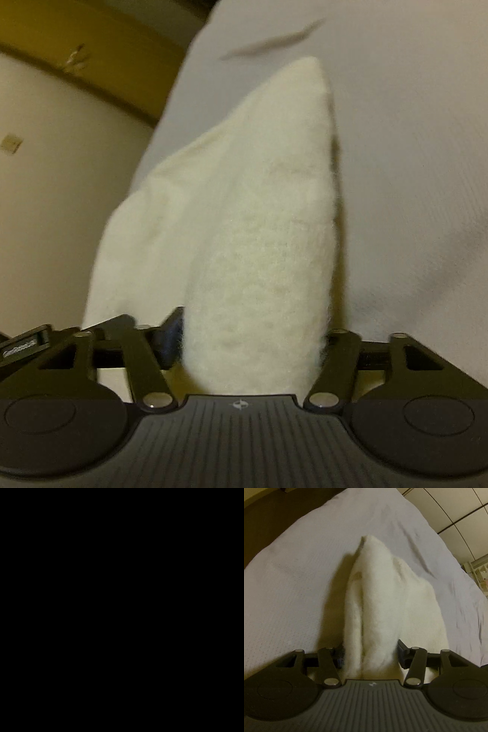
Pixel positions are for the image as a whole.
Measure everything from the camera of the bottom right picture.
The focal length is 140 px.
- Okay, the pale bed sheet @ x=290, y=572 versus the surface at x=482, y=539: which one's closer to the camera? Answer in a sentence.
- Looking at the pale bed sheet @ x=290, y=572 and the surface at x=482, y=539, the camera sits closer to the pale bed sheet @ x=290, y=572.
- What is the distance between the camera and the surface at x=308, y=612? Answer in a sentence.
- Along the camera's viewing axis, the surface at x=308, y=612 is 15.2 cm out.
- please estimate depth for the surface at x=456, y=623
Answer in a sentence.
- The surface at x=456, y=623 lies at roughly 48.7 cm from the camera.
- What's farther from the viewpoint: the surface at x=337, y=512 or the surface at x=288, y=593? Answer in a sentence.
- Measured from the camera, the farther of the surface at x=337, y=512 and the surface at x=288, y=593 is the surface at x=337, y=512.
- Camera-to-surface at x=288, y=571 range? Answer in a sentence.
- The image puts the surface at x=288, y=571 at a depth of 14.9 cm.
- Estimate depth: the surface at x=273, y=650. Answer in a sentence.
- The estimated depth of the surface at x=273, y=650 from the camera is 11.2 cm.
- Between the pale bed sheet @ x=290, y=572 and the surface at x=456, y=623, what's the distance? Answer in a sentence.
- Going straight from the pale bed sheet @ x=290, y=572 to the surface at x=456, y=623 covers 58.0 cm.
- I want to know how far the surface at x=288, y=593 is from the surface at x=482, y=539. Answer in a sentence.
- The surface at x=288, y=593 and the surface at x=482, y=539 are 244.1 cm apart.
